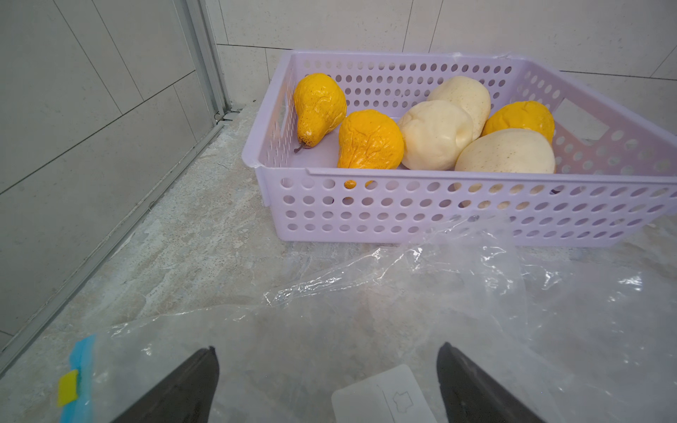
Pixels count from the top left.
Q1. What's the length of the vector from the spot at pixel [363, 78] to the spot at pixel [242, 134]?
(A) 33.4 centimeters (B) 98.8 centimeters (C) 19.4 centimeters (D) 57.4 centimeters
A1. C

Q2. Range to the spot at pixel [327, 60]?
(A) 21.0 centimeters (B) 33.6 centimeters
A2. B

Q3. How far is the spot at pixel [496, 391] to the spot at pixel [327, 60]?
(A) 74.1 centimeters (B) 288.2 centimeters (C) 37.6 centimeters (D) 146.1 centimeters
A3. C

Q4. camera to the spot at pixel [363, 78] distance pls
(A) 35.1 centimeters (B) 64.0 centimeters
A4. A

Q5. The spot at pixel [242, 134] is it farther from camera than the spot at pixel [496, 391]?
(A) Yes (B) No
A5. A

Q6. is the spot at pixel [449, 398] further away than 20 centimeters from cam
(A) Yes (B) No
A6. B

Q7. From where this photo was taken, how far away is the spot at pixel [440, 355]?
(A) 4.1 centimeters (B) 9.0 centimeters
A7. B

Q8. Distance from the spot at pixel [440, 355] to the spot at pixel [590, 25]?
(A) 90.7 centimeters (B) 46.1 centimeters
A8. B

